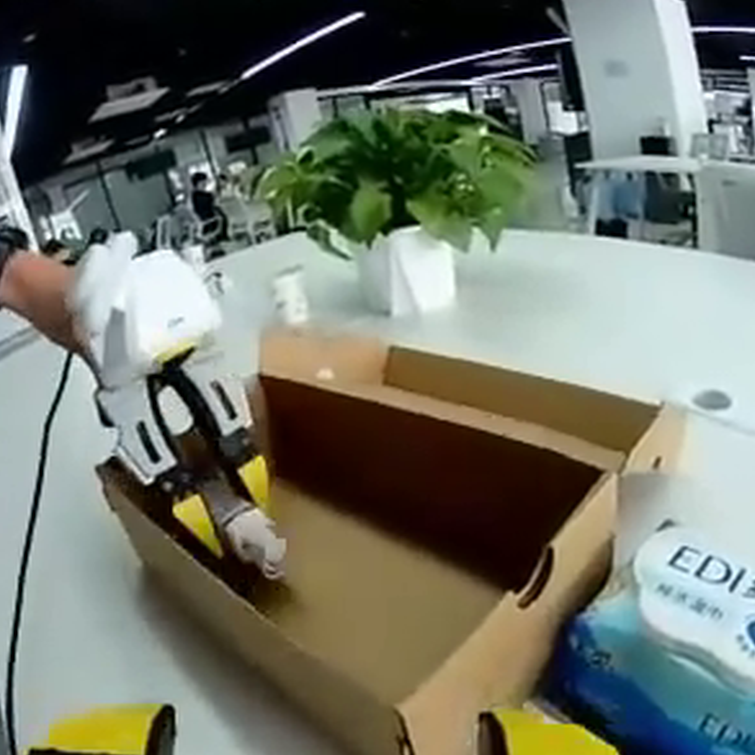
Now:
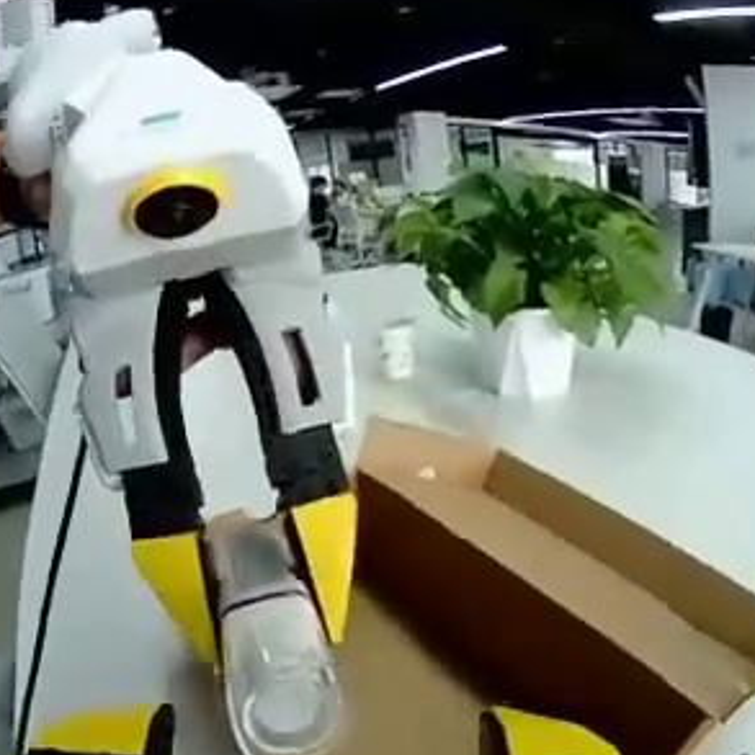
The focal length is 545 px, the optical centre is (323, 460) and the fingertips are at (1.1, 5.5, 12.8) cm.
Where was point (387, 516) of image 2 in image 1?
[293, 409]
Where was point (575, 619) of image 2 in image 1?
[467, 429]
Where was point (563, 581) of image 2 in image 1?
[461, 422]
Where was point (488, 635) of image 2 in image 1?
[394, 474]
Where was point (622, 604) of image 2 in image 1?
[523, 429]
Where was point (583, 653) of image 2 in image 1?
[482, 457]
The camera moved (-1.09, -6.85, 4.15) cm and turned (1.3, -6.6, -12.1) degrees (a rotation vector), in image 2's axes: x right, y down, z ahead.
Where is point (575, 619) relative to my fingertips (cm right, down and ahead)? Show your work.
Same point in image 1: (467, 429)
Lens distortion: too large to triangulate
Estimated depth ≈ 24.1 cm
Right of the camera ≈ 12.5 cm
Down from the camera ≈ 7.9 cm
Offset = (right, down, depth) − fingertips = (12.5, 7.9, 24.1) − (1.1, 5.5, 12.8) = (11.4, 2.4, 11.3) cm
Between the fingers? no
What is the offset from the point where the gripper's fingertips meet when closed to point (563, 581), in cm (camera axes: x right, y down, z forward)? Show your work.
Same point in image 1: (461, 422)
Lens distortion: too large to triangulate
Estimated depth ≈ 31.3 cm
Right of the camera ≈ 15.1 cm
Down from the camera ≈ 7.6 cm
Offset = (right, down, depth) − fingertips = (15.1, 7.6, 31.3) − (1.1, 5.5, 12.8) = (14.0, 2.1, 18.5) cm
Between the fingers? no
